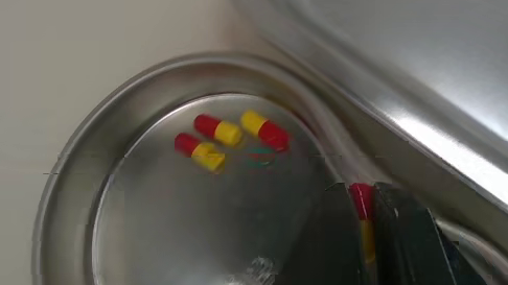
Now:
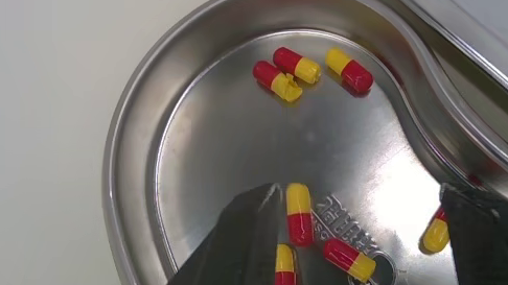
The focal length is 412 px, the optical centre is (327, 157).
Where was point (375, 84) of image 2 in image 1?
[291, 139]
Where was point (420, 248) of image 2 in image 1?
out of view
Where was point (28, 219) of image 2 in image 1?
out of view
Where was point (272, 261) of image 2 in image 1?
on the gripper
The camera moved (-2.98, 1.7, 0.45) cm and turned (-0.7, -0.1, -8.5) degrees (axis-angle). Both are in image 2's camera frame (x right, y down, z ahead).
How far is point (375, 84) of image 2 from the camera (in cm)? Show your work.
In image 1: (291, 139)
Lens distortion: small
Without the rotation = (291, 139) rotated by (0.7, 0.1, 8.5) degrees = (295, 129)
Parallax in x = 295 − 375 = -80 px
Pixels from centre = 295 − 327 = -32 px
Depth = (focal length × move right − pixels from centre × move ahead) ÷ parallax = (412 × (-2.98) − (-32) × 0.45) ÷ (-80) = (-1227.76 − (-14.4)) ÷ (-80) = -1213.36 ÷ (-80) = 15.2 cm
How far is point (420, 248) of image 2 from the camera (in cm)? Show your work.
In image 1: out of view, so can't triangulate
Depth by eye ≈ 13.5 cm
